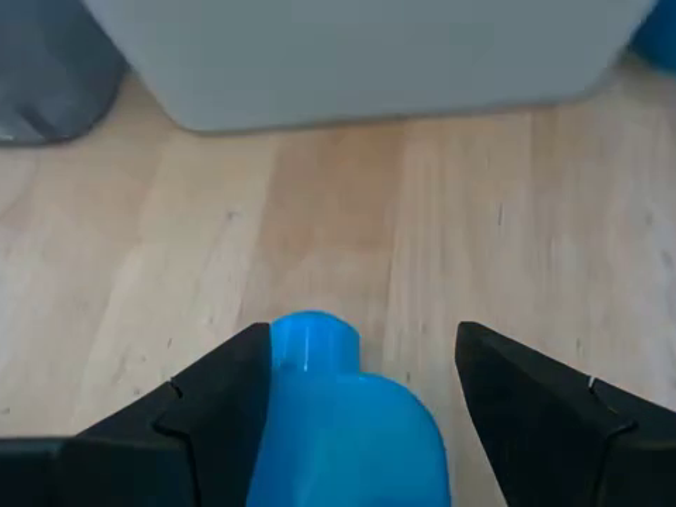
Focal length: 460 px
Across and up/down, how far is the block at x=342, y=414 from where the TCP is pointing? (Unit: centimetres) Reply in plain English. Correction is 0.5 cm left and 1.1 cm down.
